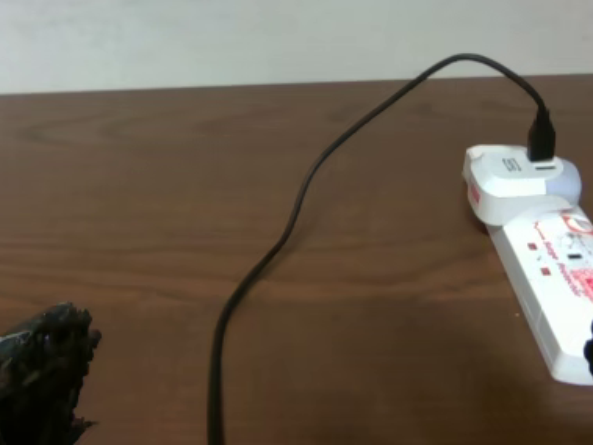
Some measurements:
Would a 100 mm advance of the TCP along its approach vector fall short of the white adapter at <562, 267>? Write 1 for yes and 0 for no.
1

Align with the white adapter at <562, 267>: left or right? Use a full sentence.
Relative to my fingers, the white adapter at <562, 267> is on my right.

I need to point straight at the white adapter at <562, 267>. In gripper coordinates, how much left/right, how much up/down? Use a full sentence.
The gripper should go 139 mm to the right and 111 mm down.

